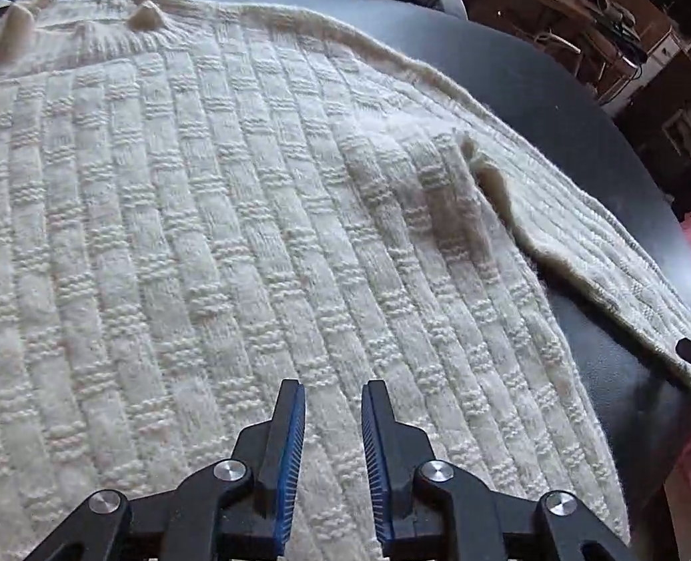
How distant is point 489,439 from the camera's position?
193mm

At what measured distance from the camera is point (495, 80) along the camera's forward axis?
41.3cm

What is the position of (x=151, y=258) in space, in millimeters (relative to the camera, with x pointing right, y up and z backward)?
(-88, 10, -170)

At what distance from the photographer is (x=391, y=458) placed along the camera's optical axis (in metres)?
0.084

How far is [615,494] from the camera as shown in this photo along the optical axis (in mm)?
213

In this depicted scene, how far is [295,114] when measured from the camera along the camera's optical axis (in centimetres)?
24.6

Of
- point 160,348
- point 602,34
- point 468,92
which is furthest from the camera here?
point 602,34

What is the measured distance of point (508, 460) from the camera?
191 mm

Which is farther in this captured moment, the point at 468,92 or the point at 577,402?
the point at 468,92

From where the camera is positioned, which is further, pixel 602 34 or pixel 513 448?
pixel 602 34

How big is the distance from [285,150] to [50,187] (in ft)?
0.444

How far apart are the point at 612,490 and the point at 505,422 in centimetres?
12.4

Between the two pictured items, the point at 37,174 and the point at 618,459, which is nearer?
the point at 37,174

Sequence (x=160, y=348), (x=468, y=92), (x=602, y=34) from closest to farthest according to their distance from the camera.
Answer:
1. (x=160, y=348)
2. (x=468, y=92)
3. (x=602, y=34)

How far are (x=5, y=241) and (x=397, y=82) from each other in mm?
306

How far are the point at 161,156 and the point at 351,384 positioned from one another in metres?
0.153

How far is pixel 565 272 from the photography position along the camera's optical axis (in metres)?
0.281

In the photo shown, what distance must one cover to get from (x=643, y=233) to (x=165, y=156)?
0.506m

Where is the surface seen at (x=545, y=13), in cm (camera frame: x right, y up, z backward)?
(67.0, 87.9, -101.6)

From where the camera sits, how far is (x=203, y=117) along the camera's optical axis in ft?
0.716

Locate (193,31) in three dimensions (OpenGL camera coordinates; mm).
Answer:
(-114, 189, -251)

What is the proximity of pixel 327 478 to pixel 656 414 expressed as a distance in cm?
30.5

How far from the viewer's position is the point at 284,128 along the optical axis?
9.28 inches
